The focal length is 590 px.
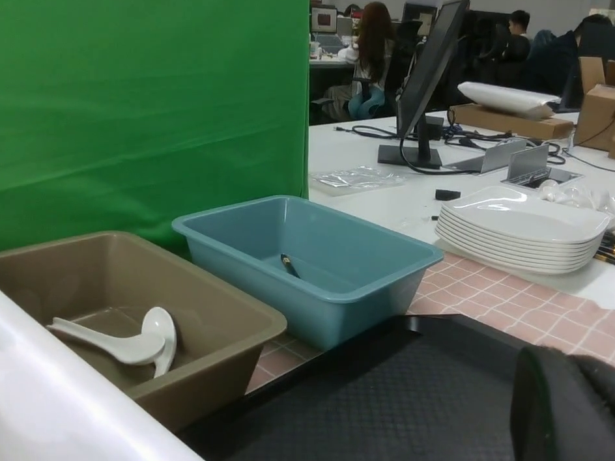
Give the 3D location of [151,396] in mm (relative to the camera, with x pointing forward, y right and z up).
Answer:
(441, -115, -123)

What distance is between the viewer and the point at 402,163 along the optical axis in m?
1.58

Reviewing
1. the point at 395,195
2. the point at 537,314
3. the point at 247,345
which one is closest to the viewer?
the point at 247,345

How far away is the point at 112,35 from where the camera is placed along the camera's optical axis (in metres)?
0.65

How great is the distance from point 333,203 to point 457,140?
0.89m

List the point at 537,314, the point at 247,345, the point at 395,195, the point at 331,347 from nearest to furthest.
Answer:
the point at 247,345 → the point at 331,347 → the point at 537,314 → the point at 395,195

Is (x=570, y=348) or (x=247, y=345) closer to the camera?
(x=247, y=345)

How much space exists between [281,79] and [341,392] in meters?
0.46

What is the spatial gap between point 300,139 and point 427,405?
0.48m

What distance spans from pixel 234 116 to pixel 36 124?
0.844 feet

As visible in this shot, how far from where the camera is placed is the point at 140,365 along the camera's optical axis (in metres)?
0.62

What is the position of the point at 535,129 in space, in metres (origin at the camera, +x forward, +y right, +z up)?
(2.040, 0.801, 0.357)

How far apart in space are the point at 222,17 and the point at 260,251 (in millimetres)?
329

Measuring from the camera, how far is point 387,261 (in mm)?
804

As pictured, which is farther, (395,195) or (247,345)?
(395,195)

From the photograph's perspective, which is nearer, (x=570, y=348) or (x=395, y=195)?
(x=570, y=348)

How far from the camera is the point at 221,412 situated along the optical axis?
54.3cm

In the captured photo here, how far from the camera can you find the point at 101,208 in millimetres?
700

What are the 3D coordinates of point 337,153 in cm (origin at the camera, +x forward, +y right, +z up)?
(163.3, 8.3, 21.5)

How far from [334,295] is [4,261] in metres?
0.34

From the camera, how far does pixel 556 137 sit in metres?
2.03

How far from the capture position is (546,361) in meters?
0.10

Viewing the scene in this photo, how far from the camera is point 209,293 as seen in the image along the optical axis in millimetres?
616
